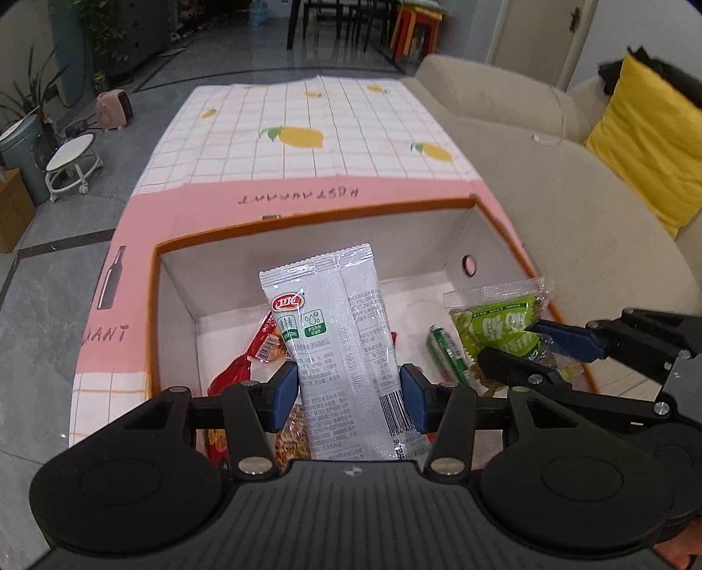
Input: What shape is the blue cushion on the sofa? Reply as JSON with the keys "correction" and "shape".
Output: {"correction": "The cushion on the sofa is yellow, not blue.", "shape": "roughly square"}
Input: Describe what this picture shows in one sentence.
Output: A black gripper holds a long packet above an open box of packaged items on a covered table, with a sofa beside it and a tiled room behind.
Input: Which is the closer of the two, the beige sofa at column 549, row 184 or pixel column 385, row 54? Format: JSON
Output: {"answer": "beige sofa at column 549, row 184"}
